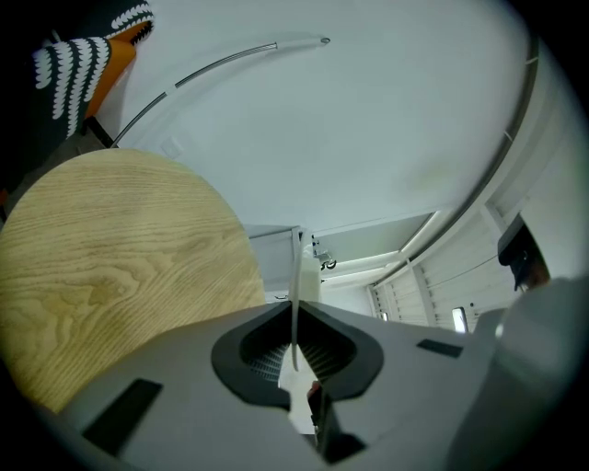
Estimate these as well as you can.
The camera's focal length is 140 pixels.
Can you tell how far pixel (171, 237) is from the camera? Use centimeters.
About 19.5 cm

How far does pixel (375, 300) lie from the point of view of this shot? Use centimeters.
About 392.4 cm

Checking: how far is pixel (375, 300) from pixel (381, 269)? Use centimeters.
About 220.0 cm

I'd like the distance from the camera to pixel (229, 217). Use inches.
About 15.5 in

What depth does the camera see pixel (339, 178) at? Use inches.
About 28.5 in

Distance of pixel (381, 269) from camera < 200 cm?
No

